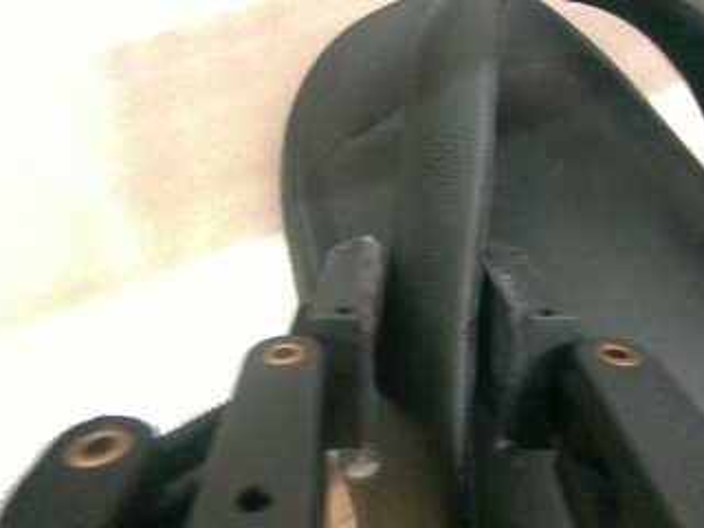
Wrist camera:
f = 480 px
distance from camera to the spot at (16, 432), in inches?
5.8 in.

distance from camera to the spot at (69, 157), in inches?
8.0 in.

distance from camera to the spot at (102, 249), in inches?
6.9 in.

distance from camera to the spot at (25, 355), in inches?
6.3 in.

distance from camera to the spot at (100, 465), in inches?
2.2 in.

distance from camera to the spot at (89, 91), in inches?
8.7 in.

